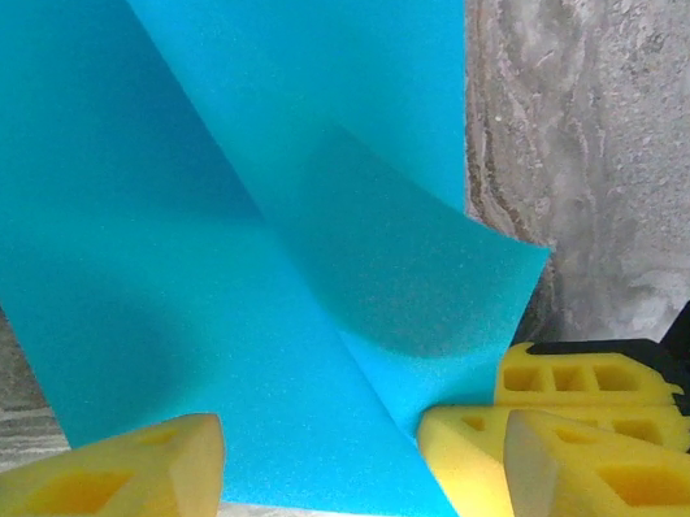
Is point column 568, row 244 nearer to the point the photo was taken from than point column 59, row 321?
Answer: No
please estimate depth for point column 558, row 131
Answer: About 13.8 centimetres
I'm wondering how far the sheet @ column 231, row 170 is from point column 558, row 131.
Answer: About 9.3 centimetres
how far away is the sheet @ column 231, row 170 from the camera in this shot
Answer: About 9.4 centimetres
